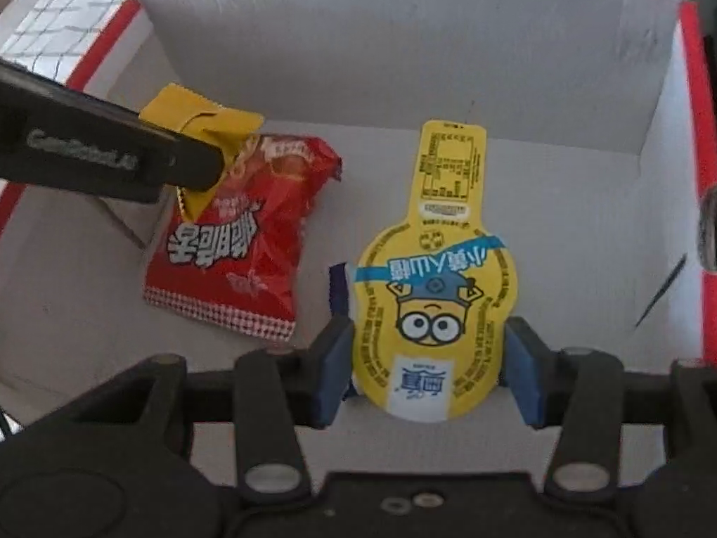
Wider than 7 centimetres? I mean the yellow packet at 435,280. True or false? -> False.
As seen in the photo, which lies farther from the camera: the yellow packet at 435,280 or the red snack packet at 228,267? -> red snack packet
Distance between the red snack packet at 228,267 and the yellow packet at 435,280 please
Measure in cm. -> 12.5
